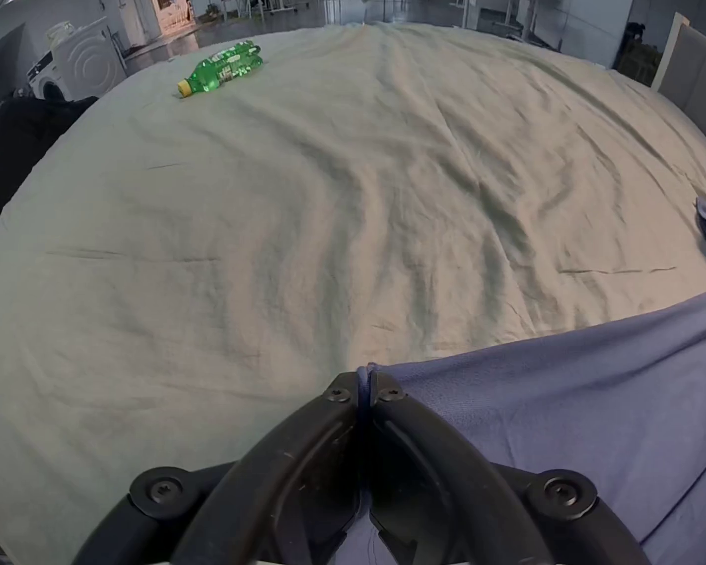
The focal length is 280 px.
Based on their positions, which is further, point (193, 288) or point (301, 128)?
point (301, 128)

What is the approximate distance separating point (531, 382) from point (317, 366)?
118 millimetres

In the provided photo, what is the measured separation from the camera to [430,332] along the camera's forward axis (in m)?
0.15

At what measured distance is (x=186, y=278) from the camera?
7.02 inches

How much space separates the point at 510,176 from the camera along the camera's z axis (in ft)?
0.69

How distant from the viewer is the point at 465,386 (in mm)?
134

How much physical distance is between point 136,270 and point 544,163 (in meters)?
0.38

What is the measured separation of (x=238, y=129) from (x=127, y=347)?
0.811 ft

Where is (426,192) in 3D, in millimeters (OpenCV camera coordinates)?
(57, -68, 204)

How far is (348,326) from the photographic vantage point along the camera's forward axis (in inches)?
6.18

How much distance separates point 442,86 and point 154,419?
45.5 centimetres

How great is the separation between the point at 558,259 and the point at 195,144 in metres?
0.37

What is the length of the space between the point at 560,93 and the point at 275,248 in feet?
1.71

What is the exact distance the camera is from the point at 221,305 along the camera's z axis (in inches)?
6.58

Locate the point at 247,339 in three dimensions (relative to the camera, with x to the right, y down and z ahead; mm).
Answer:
(-61, 34, 156)

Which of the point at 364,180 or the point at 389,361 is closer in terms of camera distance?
the point at 389,361

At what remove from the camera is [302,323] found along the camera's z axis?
0.16 m

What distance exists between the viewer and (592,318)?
146 mm

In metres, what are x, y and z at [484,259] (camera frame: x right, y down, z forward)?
(0.086, -0.014, 0.172)

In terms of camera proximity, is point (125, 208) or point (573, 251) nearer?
point (573, 251)

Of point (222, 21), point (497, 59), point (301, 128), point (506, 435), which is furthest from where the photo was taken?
point (222, 21)

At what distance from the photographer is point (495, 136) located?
242 millimetres

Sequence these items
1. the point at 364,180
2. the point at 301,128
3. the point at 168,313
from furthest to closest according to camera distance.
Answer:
the point at 301,128
the point at 364,180
the point at 168,313
